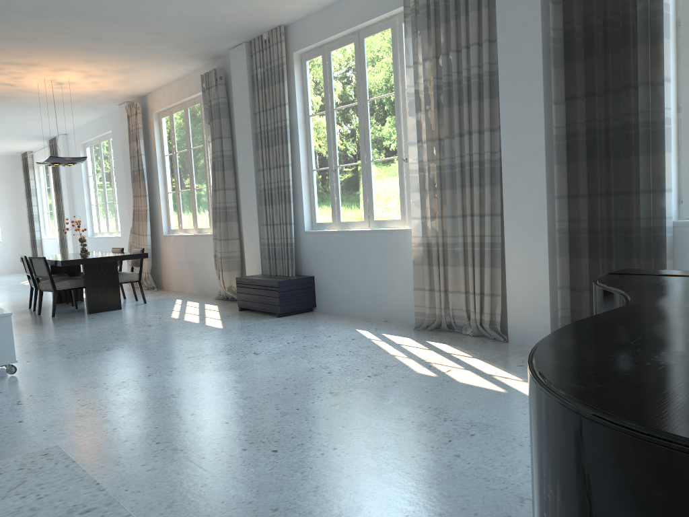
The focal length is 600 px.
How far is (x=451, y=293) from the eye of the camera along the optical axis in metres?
5.14

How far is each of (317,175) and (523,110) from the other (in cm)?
285

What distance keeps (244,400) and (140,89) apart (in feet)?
23.9

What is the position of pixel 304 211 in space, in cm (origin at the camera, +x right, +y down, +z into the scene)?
(-46, -62, 684)

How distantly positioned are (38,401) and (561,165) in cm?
392

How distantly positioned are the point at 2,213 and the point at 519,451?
17051 mm

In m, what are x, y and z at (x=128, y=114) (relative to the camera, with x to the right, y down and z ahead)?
(-3.65, -2.57, 10.10)

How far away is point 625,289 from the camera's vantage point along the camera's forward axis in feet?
5.82

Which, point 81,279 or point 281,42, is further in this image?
point 81,279

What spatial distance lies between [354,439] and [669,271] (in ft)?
5.20

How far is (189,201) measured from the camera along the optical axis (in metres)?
9.26

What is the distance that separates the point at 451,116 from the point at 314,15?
2275 mm

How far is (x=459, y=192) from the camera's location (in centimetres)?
496

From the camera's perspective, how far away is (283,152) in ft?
22.6

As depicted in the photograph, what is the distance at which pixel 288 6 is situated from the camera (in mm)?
6089

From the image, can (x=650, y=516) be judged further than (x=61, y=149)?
No

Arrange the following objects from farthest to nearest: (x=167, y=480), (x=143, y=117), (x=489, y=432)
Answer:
(x=143, y=117), (x=489, y=432), (x=167, y=480)

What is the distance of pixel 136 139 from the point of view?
9.88m

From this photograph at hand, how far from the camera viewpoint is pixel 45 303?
30.1 feet

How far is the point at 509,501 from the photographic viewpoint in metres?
2.20

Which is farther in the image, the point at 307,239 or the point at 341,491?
the point at 307,239

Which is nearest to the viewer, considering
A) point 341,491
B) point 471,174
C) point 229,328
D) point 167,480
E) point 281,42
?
point 341,491

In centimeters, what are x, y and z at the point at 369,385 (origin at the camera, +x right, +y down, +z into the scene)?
(16, 76, 379)
